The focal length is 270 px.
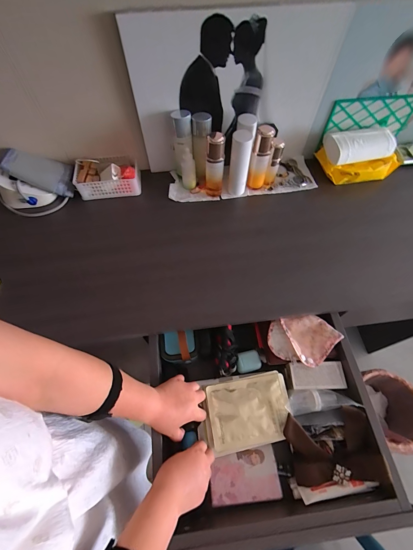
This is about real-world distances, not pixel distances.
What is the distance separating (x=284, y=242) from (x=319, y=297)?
0.152 m

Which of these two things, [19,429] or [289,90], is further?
[289,90]

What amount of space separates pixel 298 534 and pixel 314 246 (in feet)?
1.789

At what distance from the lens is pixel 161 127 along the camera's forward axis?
65.6 cm

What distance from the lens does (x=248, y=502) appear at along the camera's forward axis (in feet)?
1.623

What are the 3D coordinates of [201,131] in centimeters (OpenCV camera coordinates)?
(-1.3, -36.0, 66.5)

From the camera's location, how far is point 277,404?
1.741ft

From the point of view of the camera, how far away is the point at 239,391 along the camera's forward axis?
0.546m

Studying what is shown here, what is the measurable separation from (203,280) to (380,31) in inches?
24.65

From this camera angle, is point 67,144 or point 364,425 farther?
point 67,144

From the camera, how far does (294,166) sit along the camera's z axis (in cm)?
78.5

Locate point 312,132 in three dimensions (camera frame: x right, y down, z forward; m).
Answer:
(0.291, -0.392, 0.731)

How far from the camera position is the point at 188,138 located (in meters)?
0.668

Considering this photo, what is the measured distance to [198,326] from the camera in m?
0.577

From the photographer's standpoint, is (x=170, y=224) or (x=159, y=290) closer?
(x=159, y=290)

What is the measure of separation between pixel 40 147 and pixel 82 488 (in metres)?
0.769

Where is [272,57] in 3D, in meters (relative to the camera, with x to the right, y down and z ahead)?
(0.137, -0.451, 0.551)

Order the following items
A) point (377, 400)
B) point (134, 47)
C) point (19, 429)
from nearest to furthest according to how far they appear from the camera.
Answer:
point (19, 429)
point (134, 47)
point (377, 400)

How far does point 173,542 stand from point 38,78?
33.89 inches

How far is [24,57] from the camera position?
474mm

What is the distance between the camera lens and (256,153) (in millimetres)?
637

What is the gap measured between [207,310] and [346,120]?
2.038 feet

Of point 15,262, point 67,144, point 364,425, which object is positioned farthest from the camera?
point 67,144
